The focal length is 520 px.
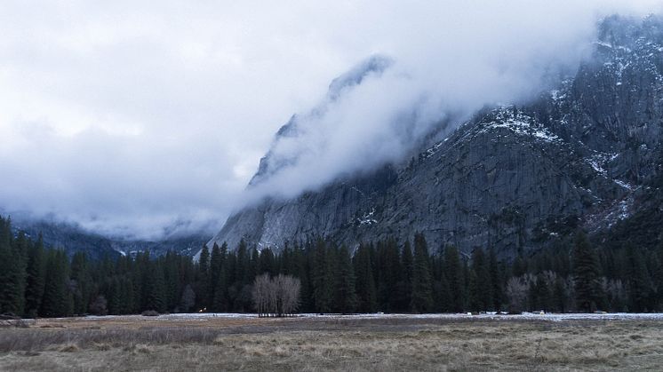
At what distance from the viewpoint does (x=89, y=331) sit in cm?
4709

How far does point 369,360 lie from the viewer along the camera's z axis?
26391 millimetres

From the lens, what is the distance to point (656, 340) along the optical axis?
108ft

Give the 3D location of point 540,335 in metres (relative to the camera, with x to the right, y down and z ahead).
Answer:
(16.06, 11.46, 40.12)

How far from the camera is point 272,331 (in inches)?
2085

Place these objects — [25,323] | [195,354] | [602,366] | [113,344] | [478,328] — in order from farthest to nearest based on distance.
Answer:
[25,323] → [478,328] → [113,344] → [195,354] → [602,366]

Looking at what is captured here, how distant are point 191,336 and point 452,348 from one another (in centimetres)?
1954

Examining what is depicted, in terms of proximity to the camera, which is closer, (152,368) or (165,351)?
(152,368)

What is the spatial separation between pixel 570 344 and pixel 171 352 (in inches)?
923

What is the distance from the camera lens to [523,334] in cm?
4159

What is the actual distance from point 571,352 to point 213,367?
1839 centimetres

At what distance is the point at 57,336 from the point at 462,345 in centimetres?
2868

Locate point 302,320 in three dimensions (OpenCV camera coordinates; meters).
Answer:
(-4.39, 20.51, 79.38)

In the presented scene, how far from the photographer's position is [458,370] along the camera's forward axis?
22469 mm

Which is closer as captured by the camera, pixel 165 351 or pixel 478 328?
pixel 165 351

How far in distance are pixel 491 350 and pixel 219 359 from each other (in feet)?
50.0

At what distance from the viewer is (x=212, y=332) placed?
4541 cm

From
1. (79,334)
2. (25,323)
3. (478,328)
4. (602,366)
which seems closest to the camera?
(602,366)

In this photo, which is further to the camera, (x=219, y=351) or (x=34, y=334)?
(x=34, y=334)

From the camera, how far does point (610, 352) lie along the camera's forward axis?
87.9 feet

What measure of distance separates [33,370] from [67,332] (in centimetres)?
2387

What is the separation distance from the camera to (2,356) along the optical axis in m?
28.5

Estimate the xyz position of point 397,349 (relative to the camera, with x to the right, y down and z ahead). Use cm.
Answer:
(395, 975, 3116)
